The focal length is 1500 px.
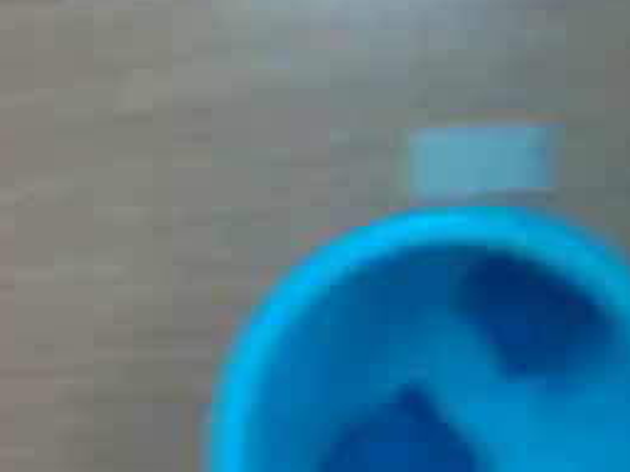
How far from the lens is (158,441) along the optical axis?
0.391m

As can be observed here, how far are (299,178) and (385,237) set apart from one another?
8.1cm

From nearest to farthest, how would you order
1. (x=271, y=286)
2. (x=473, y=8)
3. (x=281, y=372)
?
(x=281, y=372)
(x=473, y=8)
(x=271, y=286)

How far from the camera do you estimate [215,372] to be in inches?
15.12

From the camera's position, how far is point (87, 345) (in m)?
0.390

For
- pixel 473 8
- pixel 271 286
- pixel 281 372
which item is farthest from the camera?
pixel 271 286

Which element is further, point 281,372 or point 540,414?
point 540,414

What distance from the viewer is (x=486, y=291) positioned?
0.359 m

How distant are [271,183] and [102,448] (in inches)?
3.21

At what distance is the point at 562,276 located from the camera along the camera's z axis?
0.353 meters

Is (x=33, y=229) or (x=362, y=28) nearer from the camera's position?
(x=362, y=28)

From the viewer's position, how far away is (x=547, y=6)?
0.350 meters

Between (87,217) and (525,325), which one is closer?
(525,325)

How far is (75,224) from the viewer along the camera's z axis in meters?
0.384

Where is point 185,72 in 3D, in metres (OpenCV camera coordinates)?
(-0.031, -0.040, 0.371)

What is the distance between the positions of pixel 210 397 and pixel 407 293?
6.0 cm

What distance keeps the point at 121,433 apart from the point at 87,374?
0.017 meters

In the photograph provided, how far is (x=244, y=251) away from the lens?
37.7cm

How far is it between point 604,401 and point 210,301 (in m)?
0.100

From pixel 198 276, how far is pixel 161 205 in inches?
0.78

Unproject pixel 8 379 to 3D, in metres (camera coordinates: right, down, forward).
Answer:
(-0.076, 0.036, 0.396)

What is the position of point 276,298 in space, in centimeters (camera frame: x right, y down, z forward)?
(-0.7, 1.2, 30.0)

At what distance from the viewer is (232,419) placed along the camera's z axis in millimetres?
307
